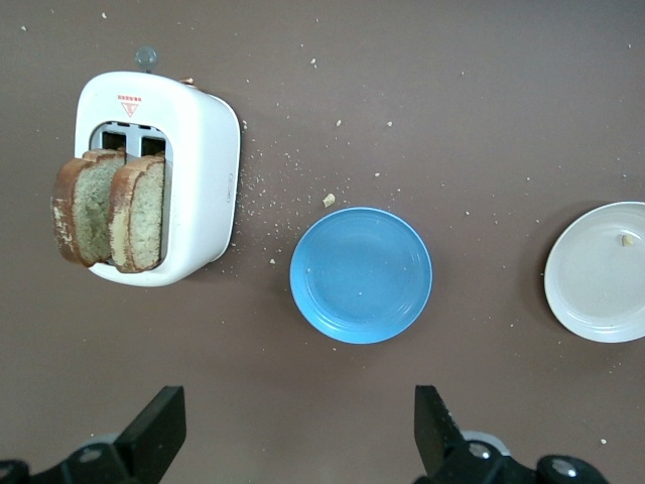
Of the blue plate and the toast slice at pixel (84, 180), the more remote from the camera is the blue plate.
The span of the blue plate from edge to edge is 20 cm.
